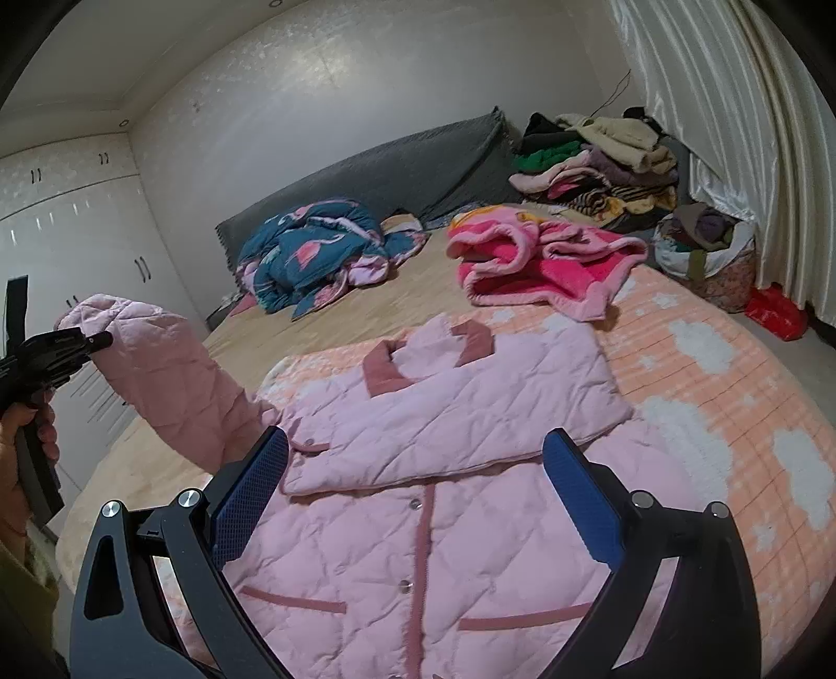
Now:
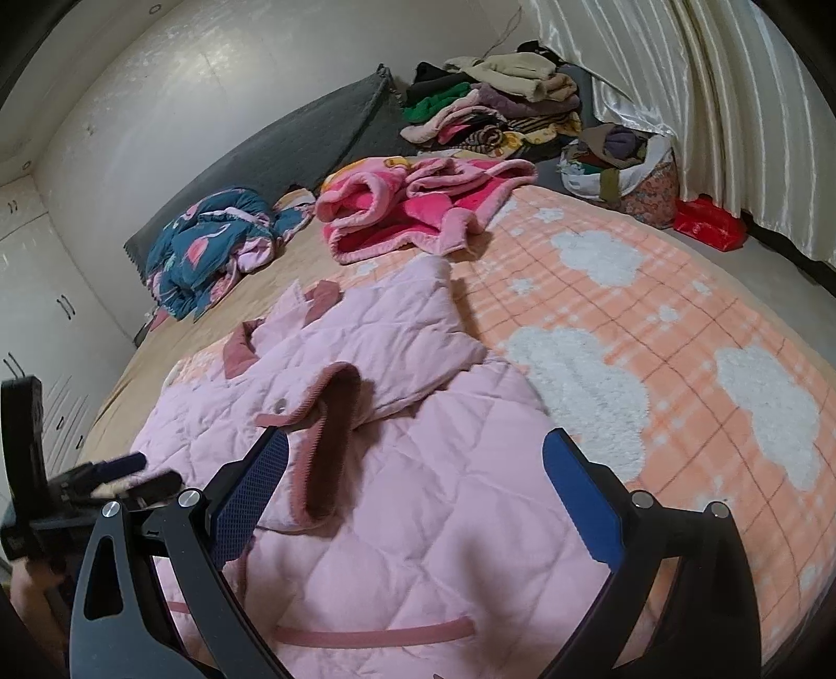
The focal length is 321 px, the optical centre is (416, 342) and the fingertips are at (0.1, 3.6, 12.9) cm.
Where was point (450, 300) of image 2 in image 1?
[606, 366]
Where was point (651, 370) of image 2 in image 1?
[735, 438]
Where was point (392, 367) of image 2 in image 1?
[571, 414]
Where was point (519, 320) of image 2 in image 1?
[648, 390]
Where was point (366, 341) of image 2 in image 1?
[546, 389]
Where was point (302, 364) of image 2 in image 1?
[478, 396]
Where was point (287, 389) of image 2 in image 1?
[476, 417]
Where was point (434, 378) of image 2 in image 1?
[603, 427]
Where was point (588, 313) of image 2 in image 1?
[696, 392]
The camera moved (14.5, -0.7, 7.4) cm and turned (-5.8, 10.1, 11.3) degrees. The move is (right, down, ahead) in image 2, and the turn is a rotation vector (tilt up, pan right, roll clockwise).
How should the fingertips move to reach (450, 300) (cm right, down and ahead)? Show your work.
In image 1: (606, 366)
Lens distortion: too large to triangulate
Depth by eye ~ 32.7 cm
Right of the camera = (x - centre x) * depth / focal length = (450 - 416) * 32.7 / 321 = 3.5 cm
Down from the camera = (y - centre y) * depth / focal length = (300 - 342) * 32.7 / 321 = -4.3 cm
From the fingertips = (right, down, depth) - fingertips = (3.5, -4.3, 32.7) - (0.1, 3.6, 12.9) = (3.4, -7.9, 19.8) cm
Between the fingers? no
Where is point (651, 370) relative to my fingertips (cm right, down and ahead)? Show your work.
In image 1: (735, 438)
Lens distortion: too large to triangulate
Depth by eye ~ 21.2 cm
Right of the camera ~ 19.3 cm
Down from the camera ~ 2.3 cm
From the fingertips = (right, down, depth) - fingertips = (19.3, 2.3, 21.2) - (0.1, 3.6, 12.9) = (19.2, -1.3, 8.3) cm
Between the fingers? no
